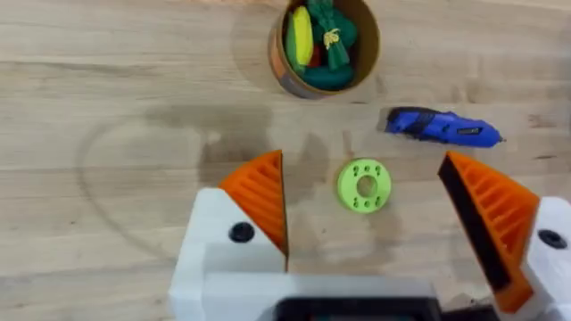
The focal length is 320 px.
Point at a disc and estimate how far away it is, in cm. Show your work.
Location: (365, 185)
Edges: (335, 185), (391, 185)
Apparent size = 391 − 335 = 56 px
Physical size ≈ 9.6 cm
Depth = focal length × physical size ÷ apparent size = 320 × 9.6 ÷ 56 = 54.9 cm
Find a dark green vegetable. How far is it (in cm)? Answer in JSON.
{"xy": [335, 46], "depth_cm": 42.3}
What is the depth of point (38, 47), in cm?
41.9
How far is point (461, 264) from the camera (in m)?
0.605
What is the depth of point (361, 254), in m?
0.552
